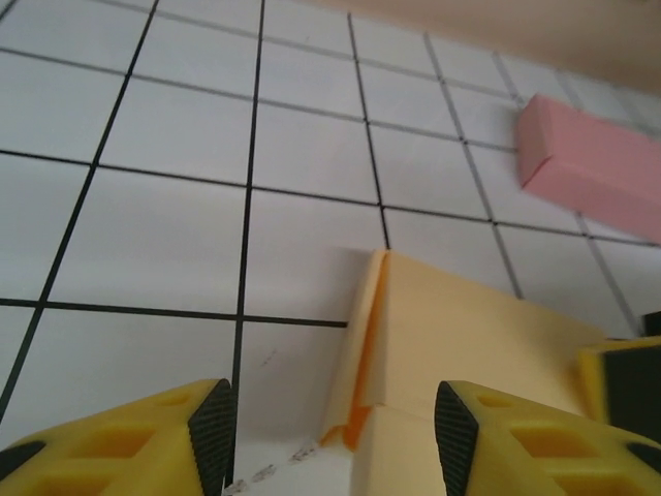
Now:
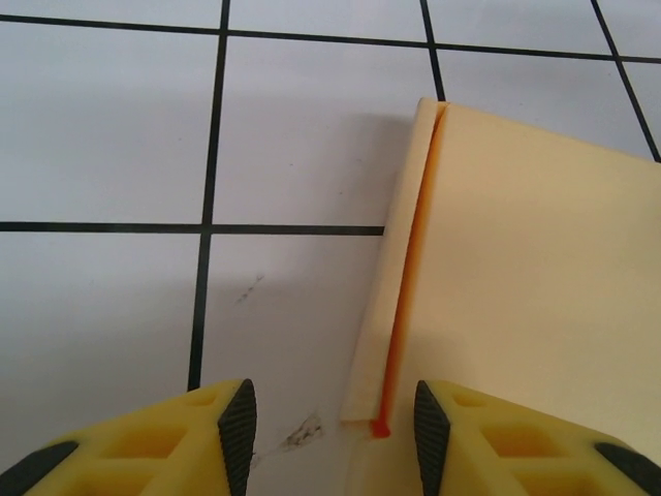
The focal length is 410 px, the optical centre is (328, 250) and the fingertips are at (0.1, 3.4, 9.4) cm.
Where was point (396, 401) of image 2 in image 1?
[366, 422]
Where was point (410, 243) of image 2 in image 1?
[369, 333]
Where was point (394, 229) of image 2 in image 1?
[360, 325]
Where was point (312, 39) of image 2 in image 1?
[306, 196]
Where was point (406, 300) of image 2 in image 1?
[368, 365]
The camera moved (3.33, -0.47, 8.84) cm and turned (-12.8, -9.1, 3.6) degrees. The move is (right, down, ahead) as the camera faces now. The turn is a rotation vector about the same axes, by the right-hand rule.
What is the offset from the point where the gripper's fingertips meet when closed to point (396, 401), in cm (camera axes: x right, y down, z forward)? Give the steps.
In image 1: (366, 422)
Lens distortion: small
Corrected for the turn = (366, 422) rotated by (12.8, 9.1, -3.6) degrees = (436, 321)
Disparity in y = 321 − 401 = -80 px
Pixels from centre = 321 − 250 = 71 px
Depth = (focal length × move down − pixels from centre × move ahead) ÷ disparity = (410 × (-0.47) − 71 × 8.84) ÷ (-80) = (-192.7 − 627.64) ÷ (-80) = -820.34 ÷ (-80) = 10.3 cm
Right of the camera = (x − centre x) × depth ÷ focal length = (396 − 328) × 10.3 ÷ 410 = 1.7 cm
Down from the camera = (y − centre y) × depth ÷ focal length = (401 − 250) × 10.3 ÷ 410 = 3.8 cm
From the fingertips = (right, down, depth) − fingertips = (1.7, 3.8, 10.3) − (0.1, 3.4, 9.4) = (1.6, 0.4, 0.9) cm
Between the fingers? maybe
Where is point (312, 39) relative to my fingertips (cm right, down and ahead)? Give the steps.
In image 1: (306, 196)
Lens distortion: small
Corrected for the turn = (306, 196) rotated by (12.8, 9.1, -3.6) degrees = (366, 97)
Disparity in y = 97 − 39 = 58 px
Pixels from centre = 97 − 250 = -153 px
Depth = (focal length × move down − pixels from centre × move ahead) ÷ disparity = (410 × (-0.47) − (-153) × 8.84) ÷ 58 = (-192.7 − (-1352.52)) ÷ 58 = 1159.82 ÷ 58 = 20.0 cm
Right of the camera = (x − centre x) × depth ÷ focal length = (312 − 328) × 20.0 ÷ 410 = -0.8 cm
Down from the camera = (y − centre y) × depth ÷ focal length = (39 − 250) × 20.0 ÷ 410 = -10.3 cm
From the fingertips = (right, down, depth) − fingertips = (-0.8, -10.3, 20.0) − (0.1, 3.4, 9.4) = (-0.9, -13.7, 10.6) cm
Between the fingers? no
